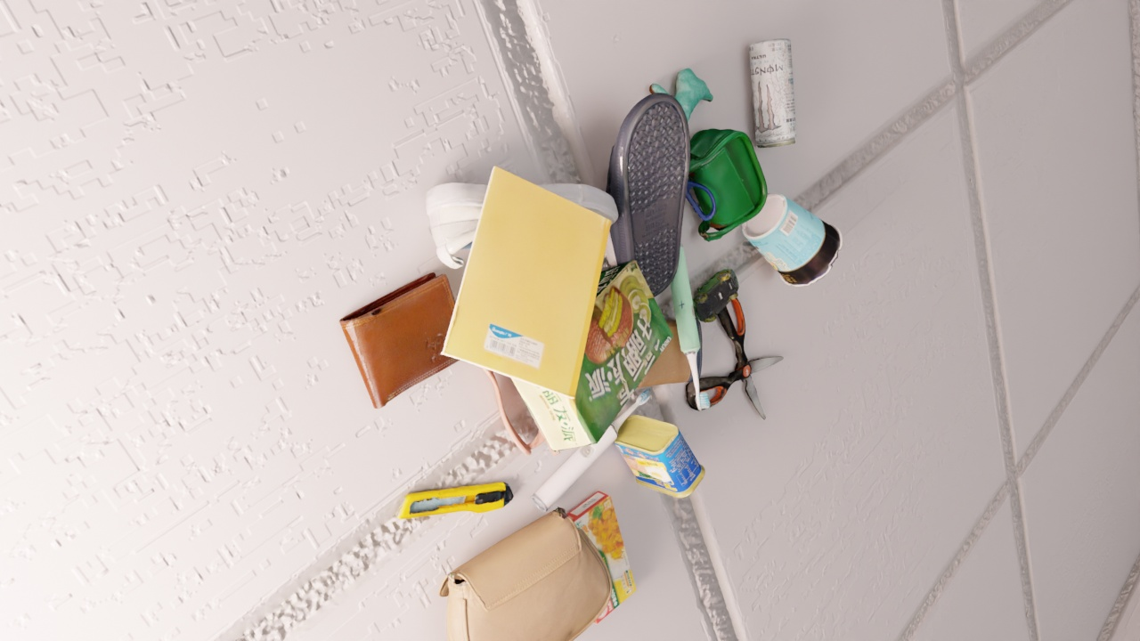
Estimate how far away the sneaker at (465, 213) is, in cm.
89.2
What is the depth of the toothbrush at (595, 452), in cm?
103.9
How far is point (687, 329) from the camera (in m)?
1.07
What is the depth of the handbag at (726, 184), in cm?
111.2
